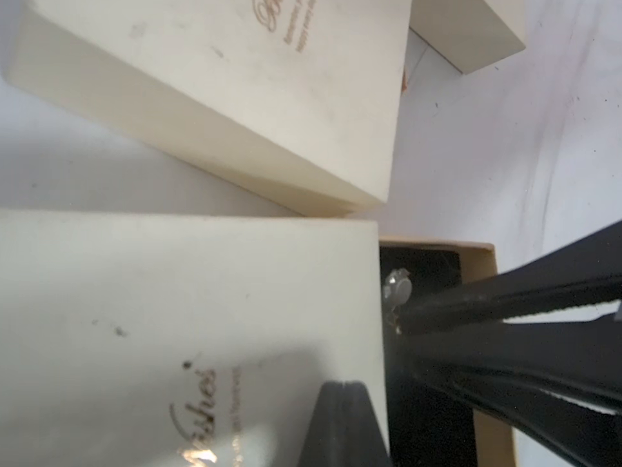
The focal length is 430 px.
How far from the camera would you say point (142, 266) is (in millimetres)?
79

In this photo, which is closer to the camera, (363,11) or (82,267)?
(82,267)

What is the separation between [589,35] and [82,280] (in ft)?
1.46

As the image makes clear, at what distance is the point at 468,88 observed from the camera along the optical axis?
22.0 cm

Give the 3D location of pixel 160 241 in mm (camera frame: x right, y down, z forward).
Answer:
(-27, 1, 81)

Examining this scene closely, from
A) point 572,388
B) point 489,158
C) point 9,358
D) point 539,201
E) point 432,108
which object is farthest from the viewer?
point 539,201

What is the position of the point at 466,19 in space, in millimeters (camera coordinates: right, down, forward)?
(71, -92, 182)

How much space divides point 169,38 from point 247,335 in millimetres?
58

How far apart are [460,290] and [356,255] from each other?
3.1 cm

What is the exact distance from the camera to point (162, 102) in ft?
0.31

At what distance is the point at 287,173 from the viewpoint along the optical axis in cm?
11.5

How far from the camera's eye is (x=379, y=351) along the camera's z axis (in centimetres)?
11.1

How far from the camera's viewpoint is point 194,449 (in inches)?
3.24

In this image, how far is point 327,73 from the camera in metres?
0.11

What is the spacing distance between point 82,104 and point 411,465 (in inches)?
5.02

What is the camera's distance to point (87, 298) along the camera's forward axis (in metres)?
0.07

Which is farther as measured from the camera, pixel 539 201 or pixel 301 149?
pixel 539 201

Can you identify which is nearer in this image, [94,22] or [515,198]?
[94,22]

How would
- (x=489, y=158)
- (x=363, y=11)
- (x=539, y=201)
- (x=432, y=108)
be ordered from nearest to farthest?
(x=363, y=11), (x=432, y=108), (x=489, y=158), (x=539, y=201)

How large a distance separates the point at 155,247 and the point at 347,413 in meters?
0.05

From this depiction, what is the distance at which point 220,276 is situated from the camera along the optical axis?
87 millimetres

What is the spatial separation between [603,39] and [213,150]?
44.4 cm

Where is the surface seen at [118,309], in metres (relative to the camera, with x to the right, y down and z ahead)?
(-0.031, 0.011, 0.076)
